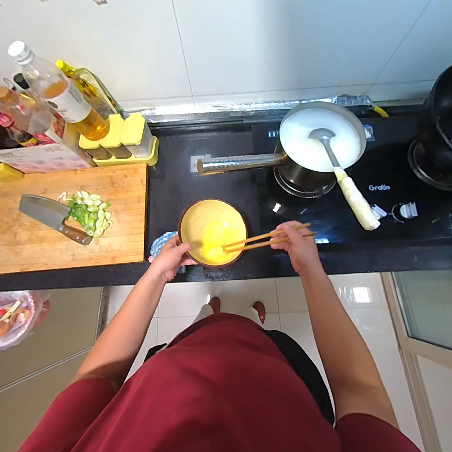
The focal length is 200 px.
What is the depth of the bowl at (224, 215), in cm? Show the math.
Edge pixels: (178, 233), (247, 233)
True size ≈ 18.1 cm
Size in pixels = 247 - 178 = 69 px
Depth = focal length * true size / size in pixels = 200 * 18.1 / 69 = 52.5 cm
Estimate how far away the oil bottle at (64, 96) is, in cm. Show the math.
Edge pixels: (10, 45), (105, 136)
True size ≈ 34.7 cm
Size in pixels = sqrt((105 - 10)^2 + (136 - 45)^2) = 132 px
Depth = focal length * true size / size in pixels = 200 * 34.7 / 132 = 52.6 cm
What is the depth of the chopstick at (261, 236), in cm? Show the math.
Edge pixels: (226, 247), (310, 223)
True size ≈ 20.9 cm
Size in pixels = sqrt((310 - 226)^2 + (247 - 223)^2) = 87 px
Depth = focal length * true size / size in pixels = 200 * 20.9 / 87 = 48.0 cm
